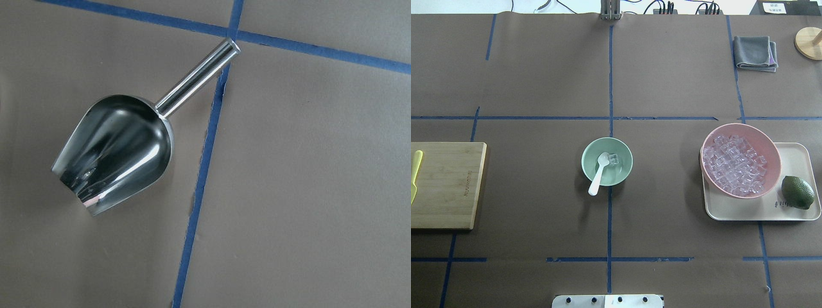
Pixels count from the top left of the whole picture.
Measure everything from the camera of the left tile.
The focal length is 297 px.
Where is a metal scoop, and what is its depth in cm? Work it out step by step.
Pixel: (118, 151)
Endpoints: (74, 193), (228, 38)
Span in the image = √((228 − 74)² + (193 − 38)²) = 218 px
True span ≈ 23.0 cm
Depth = focal length × true span ÷ span in the image = 297 × 23.0 ÷ 218 = 31.3 cm
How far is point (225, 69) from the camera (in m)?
0.32
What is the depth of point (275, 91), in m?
0.32
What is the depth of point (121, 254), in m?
0.35
